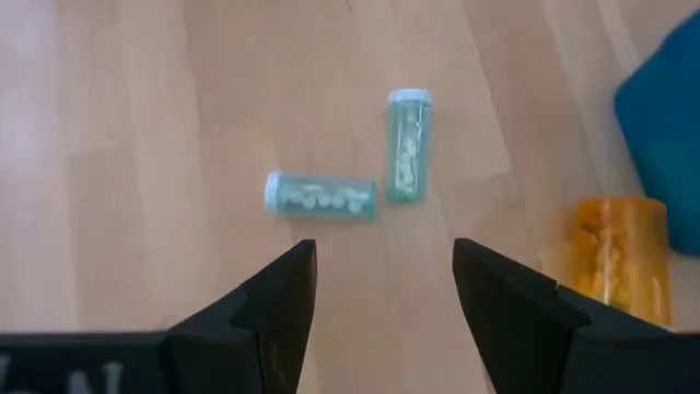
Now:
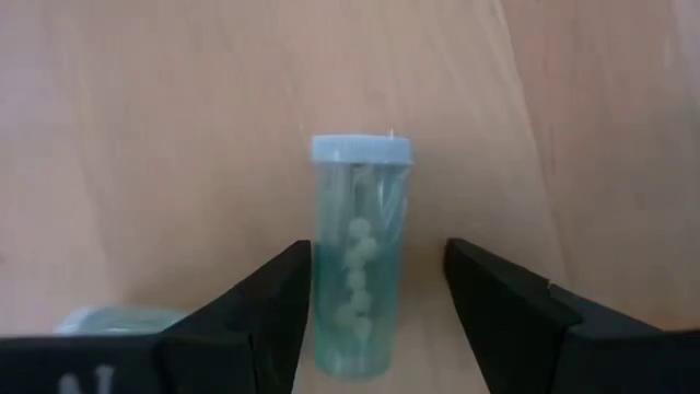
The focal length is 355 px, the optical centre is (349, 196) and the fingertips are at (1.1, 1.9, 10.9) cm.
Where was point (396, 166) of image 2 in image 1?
[424, 102]
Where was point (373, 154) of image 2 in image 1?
[415, 96]
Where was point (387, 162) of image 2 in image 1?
[420, 99]
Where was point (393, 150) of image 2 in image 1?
[423, 95]
